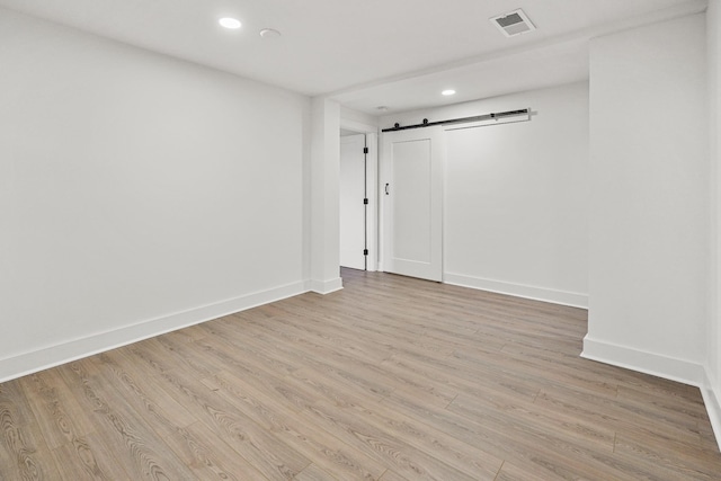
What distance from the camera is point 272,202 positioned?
4305 millimetres

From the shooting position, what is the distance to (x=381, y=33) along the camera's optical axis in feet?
9.39

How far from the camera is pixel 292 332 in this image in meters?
3.37

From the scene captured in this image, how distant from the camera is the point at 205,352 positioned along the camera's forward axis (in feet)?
9.67

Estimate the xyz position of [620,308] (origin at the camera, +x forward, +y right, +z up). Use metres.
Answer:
(2.69, 1.89, -0.49)

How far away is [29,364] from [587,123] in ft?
17.8

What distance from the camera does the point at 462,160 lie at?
4992mm

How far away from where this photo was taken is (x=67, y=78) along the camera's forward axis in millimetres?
2719

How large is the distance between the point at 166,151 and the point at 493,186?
12.3 feet

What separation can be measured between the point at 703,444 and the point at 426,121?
4.45m

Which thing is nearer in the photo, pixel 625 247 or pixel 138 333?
pixel 625 247

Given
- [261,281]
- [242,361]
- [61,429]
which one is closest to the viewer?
[61,429]

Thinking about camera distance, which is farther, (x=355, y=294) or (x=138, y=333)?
(x=355, y=294)

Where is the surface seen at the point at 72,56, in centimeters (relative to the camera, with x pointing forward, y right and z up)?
(274, -214, 136)

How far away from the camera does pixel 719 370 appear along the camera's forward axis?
77.7 inches

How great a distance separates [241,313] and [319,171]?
195cm

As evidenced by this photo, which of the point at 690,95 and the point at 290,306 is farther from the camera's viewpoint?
the point at 290,306

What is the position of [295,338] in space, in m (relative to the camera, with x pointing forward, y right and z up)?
(3.23, -0.57, -0.86)

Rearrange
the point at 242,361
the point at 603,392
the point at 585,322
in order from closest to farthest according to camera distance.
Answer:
1. the point at 603,392
2. the point at 242,361
3. the point at 585,322

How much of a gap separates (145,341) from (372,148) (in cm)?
411

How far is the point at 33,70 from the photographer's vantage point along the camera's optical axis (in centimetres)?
257

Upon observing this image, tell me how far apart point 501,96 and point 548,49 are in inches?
63.9

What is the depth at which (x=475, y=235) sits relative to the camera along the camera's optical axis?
494 cm
